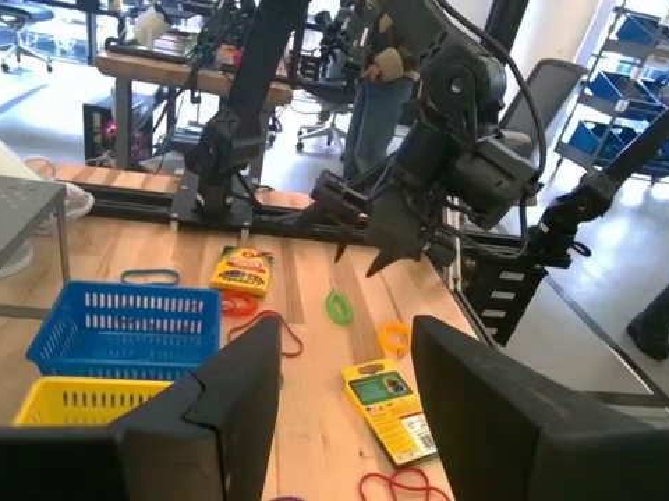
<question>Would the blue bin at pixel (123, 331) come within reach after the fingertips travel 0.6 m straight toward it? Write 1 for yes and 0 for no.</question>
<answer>1</answer>
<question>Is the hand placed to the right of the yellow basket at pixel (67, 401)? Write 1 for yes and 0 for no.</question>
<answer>1</answer>
